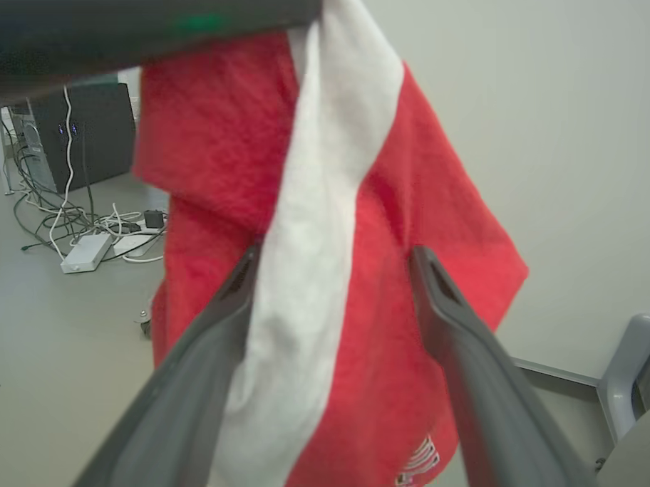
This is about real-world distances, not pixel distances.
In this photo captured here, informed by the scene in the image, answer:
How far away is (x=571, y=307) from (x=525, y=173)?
0.850 ft

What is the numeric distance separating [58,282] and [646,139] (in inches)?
54.67

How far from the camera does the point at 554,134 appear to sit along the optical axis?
0.485m

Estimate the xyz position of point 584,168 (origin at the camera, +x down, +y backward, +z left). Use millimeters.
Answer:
(-111, -486, -384)

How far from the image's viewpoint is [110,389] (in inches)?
28.21

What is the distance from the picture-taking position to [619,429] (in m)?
0.539

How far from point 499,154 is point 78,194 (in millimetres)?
1834

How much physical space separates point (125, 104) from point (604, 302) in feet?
7.473

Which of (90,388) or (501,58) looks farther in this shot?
(90,388)

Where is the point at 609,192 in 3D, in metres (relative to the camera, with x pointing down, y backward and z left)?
(-0.076, -0.486, -0.423)

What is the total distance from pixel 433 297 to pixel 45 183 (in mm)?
2072

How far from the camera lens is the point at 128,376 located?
74.4cm

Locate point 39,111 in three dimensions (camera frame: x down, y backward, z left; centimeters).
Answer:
(-56.0, -148.2, 120.9)

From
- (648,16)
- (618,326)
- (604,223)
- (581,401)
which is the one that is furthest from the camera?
(581,401)

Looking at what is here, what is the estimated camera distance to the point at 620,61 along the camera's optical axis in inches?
16.40

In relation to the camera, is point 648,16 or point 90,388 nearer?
point 648,16

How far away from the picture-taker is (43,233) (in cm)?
132.2

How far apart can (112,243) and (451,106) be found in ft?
3.915

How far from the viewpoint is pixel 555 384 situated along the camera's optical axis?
70.3 centimetres

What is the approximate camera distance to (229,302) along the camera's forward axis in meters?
0.082

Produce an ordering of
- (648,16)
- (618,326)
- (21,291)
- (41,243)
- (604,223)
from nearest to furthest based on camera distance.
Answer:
1. (648,16)
2. (604,223)
3. (618,326)
4. (21,291)
5. (41,243)

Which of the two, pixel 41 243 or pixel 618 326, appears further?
pixel 41 243

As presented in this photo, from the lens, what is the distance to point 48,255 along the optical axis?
1.182 m
